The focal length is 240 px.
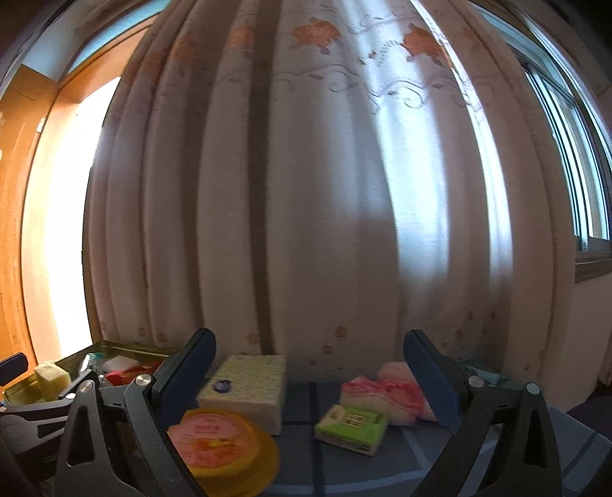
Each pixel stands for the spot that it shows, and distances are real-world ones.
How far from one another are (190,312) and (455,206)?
0.447 m

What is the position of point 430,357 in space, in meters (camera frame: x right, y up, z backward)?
(0.048, -0.037, -0.078)

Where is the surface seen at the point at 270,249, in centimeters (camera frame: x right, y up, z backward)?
(-5.2, 1.9, -32.6)

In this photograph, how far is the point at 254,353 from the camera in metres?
0.335

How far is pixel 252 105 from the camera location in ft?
1.014

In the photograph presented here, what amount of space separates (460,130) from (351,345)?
1.307 ft

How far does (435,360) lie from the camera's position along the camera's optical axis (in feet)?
0.249

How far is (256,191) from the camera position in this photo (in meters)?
0.321

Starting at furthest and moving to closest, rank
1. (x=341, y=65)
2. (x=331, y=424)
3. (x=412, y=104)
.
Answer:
(x=412, y=104) > (x=341, y=65) > (x=331, y=424)

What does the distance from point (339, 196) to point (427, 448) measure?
0.327 meters

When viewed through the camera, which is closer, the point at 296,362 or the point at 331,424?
the point at 331,424

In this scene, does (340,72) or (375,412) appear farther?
(340,72)

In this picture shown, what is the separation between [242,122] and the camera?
0.292 m

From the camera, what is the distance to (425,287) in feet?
1.091

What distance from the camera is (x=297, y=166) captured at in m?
0.310

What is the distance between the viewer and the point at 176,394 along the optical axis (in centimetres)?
6.6

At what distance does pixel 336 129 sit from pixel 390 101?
149 millimetres

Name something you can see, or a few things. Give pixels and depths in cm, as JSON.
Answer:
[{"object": "green tissue pack", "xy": [350, 424], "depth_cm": 19.8}, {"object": "yellow round tub", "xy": [226, 444], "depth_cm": 14.0}, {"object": "long pale curtain", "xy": [306, 191], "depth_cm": 31.3}, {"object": "pale tissue box", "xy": [249, 386], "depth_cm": 23.5}, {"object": "blue checked cloth", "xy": [302, 413], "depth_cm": 25.7}]
